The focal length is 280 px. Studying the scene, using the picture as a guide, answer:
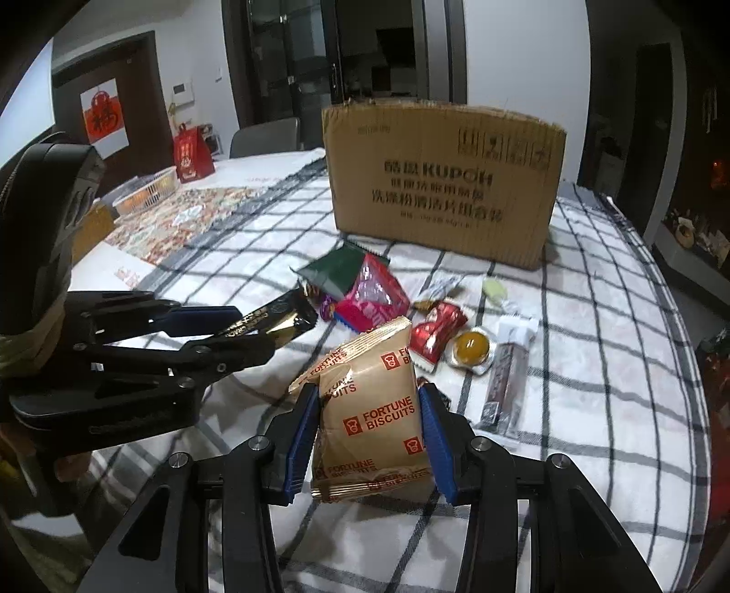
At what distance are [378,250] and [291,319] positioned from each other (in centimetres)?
16.7

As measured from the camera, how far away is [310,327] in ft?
0.524

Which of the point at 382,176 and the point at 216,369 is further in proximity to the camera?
the point at 382,176

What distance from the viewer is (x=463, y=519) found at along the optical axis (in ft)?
0.386

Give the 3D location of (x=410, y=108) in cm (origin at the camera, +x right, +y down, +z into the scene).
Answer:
(3.5, -17.6, 19.2)

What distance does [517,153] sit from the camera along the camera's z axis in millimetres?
182

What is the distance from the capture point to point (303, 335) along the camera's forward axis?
0.222 meters

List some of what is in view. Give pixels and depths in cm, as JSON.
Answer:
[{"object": "red packet", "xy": [436, 335], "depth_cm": 19.1}, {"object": "red gift box", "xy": [192, 153], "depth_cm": 67.1}, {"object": "yellow round sweet", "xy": [472, 347], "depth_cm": 18.7}, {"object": "pink packet", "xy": [374, 297], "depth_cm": 19.7}, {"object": "basket", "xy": [146, 189], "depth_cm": 60.2}]

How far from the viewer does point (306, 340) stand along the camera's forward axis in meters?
0.219

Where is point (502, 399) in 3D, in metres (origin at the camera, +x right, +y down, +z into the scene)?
(0.081, 0.052, 0.153)

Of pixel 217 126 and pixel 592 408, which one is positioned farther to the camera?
pixel 217 126

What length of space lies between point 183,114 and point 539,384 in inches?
105.50

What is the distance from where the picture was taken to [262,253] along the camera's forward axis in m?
0.318

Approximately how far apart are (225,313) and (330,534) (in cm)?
14.8

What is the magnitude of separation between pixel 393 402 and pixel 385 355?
20mm

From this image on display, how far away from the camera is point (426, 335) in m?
0.192

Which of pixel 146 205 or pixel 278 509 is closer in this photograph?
pixel 278 509

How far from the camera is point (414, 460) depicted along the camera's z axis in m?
0.101
